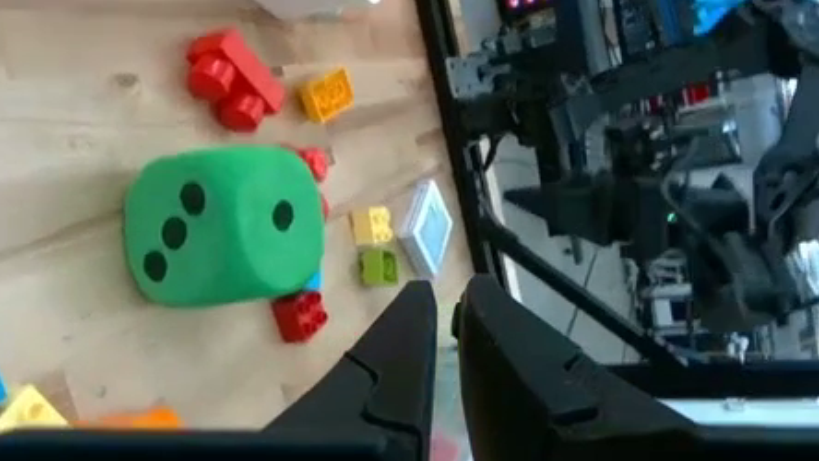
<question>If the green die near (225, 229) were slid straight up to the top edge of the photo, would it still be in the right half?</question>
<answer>no</answer>
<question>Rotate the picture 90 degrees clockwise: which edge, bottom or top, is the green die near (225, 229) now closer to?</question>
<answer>top</answer>
